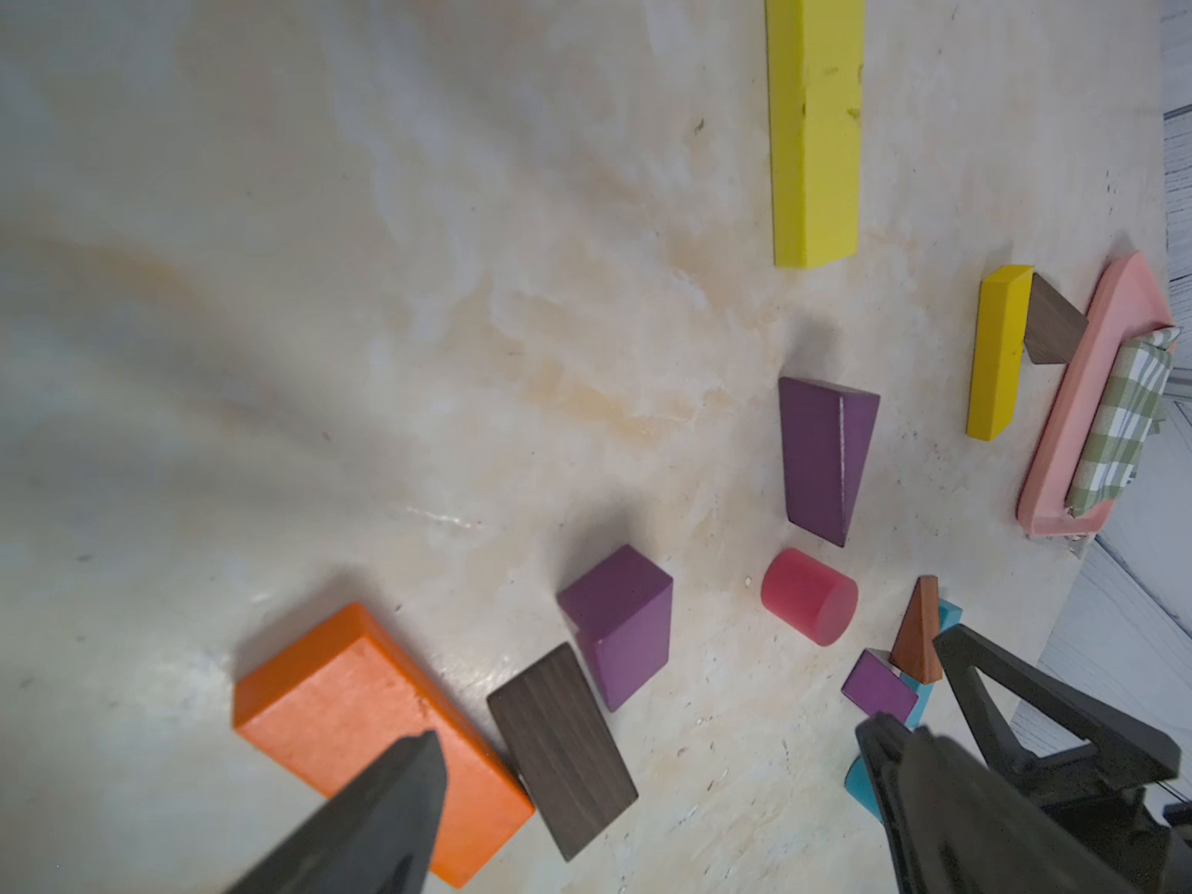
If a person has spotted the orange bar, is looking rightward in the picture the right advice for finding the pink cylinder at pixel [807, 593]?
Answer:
Yes.
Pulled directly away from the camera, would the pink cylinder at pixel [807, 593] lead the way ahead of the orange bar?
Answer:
Yes.
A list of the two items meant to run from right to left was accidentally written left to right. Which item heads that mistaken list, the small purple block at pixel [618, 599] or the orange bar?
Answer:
The orange bar.
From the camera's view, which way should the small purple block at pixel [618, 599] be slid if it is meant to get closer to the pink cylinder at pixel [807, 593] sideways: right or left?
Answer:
Right.
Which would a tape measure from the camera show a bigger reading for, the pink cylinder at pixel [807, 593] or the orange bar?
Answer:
The pink cylinder.
